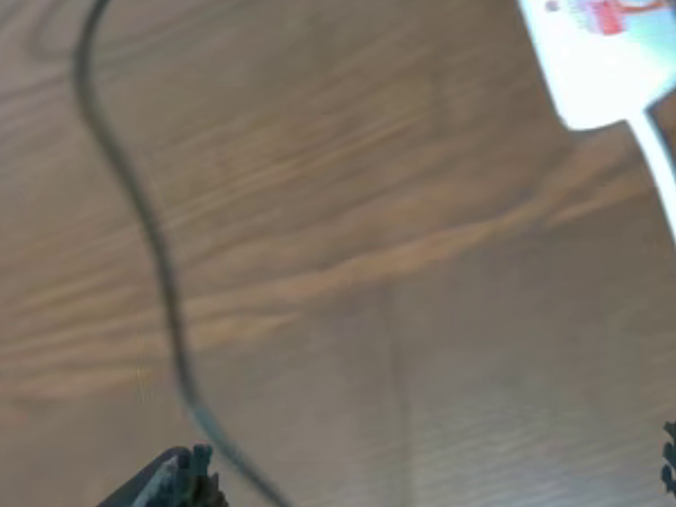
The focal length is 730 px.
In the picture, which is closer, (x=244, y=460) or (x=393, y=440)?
(x=393, y=440)

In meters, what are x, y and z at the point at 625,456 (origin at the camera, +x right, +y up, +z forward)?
(0.132, -0.093, 0.326)

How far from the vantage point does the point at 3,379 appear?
1.619 ft

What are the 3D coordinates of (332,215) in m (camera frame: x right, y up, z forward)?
(-0.002, 0.021, 0.408)

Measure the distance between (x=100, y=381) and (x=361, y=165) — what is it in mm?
207

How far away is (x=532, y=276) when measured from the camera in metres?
0.355

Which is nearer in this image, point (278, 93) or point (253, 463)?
point (253, 463)

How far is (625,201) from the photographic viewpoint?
340mm

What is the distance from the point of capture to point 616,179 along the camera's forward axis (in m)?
0.343

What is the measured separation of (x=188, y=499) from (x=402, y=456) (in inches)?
11.41

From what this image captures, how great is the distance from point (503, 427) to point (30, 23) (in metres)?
0.423

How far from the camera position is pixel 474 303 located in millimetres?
366

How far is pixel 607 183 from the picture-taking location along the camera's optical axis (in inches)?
13.59

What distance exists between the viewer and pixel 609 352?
13.17 inches

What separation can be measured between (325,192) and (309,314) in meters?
0.068

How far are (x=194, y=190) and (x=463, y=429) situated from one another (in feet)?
0.697

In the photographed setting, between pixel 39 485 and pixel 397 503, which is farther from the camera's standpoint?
pixel 39 485

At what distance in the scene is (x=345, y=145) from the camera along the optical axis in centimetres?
41.0

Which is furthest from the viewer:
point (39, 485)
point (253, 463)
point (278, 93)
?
point (39, 485)

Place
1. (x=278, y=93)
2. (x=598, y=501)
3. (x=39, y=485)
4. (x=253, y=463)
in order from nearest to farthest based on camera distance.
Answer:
(x=598, y=501) < (x=253, y=463) < (x=278, y=93) < (x=39, y=485)

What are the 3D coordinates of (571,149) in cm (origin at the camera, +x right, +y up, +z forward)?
(11.7, 5.2, 35.5)

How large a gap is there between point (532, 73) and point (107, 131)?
0.902 feet

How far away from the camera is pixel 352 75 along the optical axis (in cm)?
41.5
